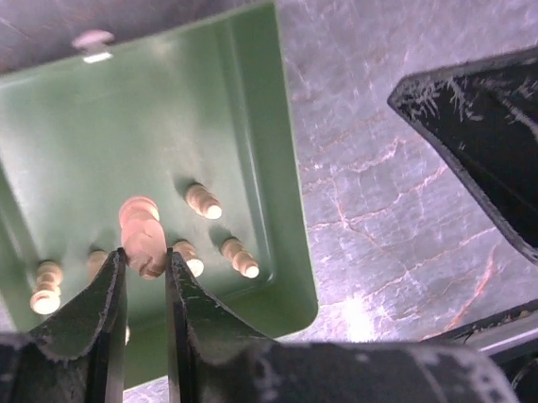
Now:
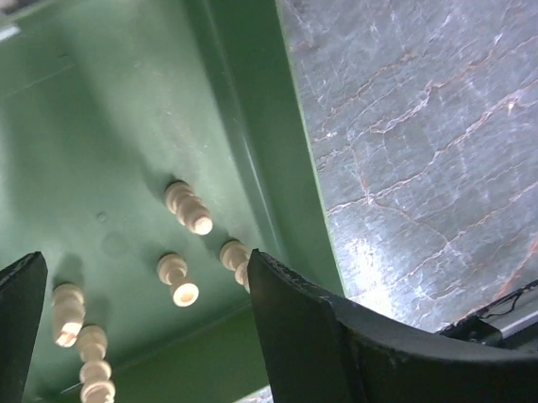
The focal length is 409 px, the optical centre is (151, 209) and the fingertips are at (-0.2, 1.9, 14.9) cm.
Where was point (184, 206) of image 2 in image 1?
[200, 199]
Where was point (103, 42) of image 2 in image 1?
[158, 73]
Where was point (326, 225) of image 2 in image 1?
[307, 239]
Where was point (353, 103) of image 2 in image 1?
[336, 145]
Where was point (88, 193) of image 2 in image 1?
[129, 182]
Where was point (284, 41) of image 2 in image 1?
[286, 93]
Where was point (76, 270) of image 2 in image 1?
[110, 241]
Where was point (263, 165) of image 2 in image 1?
[264, 182]
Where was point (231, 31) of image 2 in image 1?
[251, 79]
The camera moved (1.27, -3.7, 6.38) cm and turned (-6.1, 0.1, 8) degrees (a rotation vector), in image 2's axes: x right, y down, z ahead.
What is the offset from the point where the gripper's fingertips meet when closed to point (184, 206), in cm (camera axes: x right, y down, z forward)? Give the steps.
Match in image 1: (200, 199)
Lens distortion: small
Without the rotation = (200, 199) rotated by (6.1, -0.1, -8) degrees = (195, 149)
Shift in y = 149 - 206 = -57 px
Pixels from centre = 149 - 209 = -60 px
Depth = (focal length * move down - pixels from centre * move ahead) / shift = (409 * (-3.7) - (-60) * 6.38) / (-57) = (-1513.3 - (-382.8)) / (-57) = -1130.5 / (-57) = 19.8 cm
Right of the camera = (x - centre x) * depth / focal length = (184 - 151) * 19.8 / 409 = 1.6 cm
Down from the camera = (y - centre y) * depth / focal length = (206 - 209) * 19.8 / 409 = -0.1 cm
Offset = (right, down, depth) - fingertips = (1.6, -0.1, 19.8) - (-0.2, 1.9, 14.9) = (1.8, -2.0, 4.9) cm
Is that point where the fingertips would close? no
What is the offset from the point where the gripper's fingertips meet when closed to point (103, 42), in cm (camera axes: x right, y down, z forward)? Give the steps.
Match in image 1: (158, 73)
Lens distortion: small
Without the rotation = (158, 73) rotated by (6.1, -0.1, -8) degrees = (135, 23)
Shift in x = 135 - 103 = 32 px
Pixels from centre = 135 - 151 = -16 px
Depth = (focal length * move right - pixels from centre * move ahead) / shift = (409 * 1.27 - (-16) * 6.38) / 32 = (519.43 - (-102.08)) / 32 = 621.51 / 32 = 19.4 cm
Right of the camera = (x - centre x) * depth / focal length = (103 - 151) * 19.4 / 409 = -2.3 cm
Down from the camera = (y - centre y) * depth / focal length = (42 - 209) * 19.4 / 409 = -7.9 cm
Offset = (right, down, depth) - fingertips = (-2.3, -7.9, 19.4) - (-0.2, 1.9, 14.9) = (-2.1, -9.8, 4.5) cm
Is that point where the fingertips would close? no
